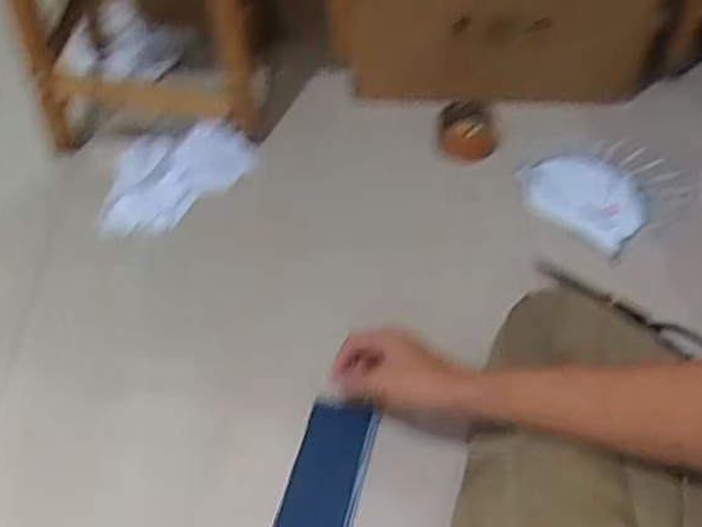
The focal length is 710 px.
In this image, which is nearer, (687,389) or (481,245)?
(687,389)

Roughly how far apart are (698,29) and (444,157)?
19.31 inches

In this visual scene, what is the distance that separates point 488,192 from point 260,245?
1.142 ft

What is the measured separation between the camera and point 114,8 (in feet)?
3.68

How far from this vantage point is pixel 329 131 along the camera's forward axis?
1.01m

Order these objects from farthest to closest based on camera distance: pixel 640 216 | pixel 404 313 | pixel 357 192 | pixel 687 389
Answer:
pixel 404 313
pixel 357 192
pixel 640 216
pixel 687 389

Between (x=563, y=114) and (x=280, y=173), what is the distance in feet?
1.46

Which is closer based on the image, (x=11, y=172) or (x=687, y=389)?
(x=687, y=389)

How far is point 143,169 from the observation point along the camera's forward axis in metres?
0.99

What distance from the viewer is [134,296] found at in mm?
1124

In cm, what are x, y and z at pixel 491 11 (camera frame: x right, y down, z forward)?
(19.6, -35.2, 99.8)

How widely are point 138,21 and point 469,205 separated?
62.4 centimetres

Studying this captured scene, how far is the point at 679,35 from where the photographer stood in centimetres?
110.8

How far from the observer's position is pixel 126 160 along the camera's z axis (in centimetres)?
99.5

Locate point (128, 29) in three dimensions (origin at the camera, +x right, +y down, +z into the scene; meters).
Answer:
(-0.365, -0.384, 1.149)

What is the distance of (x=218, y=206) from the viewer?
999 millimetres

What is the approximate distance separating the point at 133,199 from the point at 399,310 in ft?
1.58

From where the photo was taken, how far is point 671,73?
1162mm

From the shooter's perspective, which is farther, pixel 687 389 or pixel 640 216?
pixel 640 216

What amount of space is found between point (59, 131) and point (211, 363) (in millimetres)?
442

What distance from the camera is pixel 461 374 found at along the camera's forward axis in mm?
582

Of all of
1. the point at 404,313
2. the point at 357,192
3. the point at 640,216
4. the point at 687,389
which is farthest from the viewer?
the point at 404,313

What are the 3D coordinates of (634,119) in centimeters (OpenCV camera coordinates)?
(42.7, -21.7, 108.8)
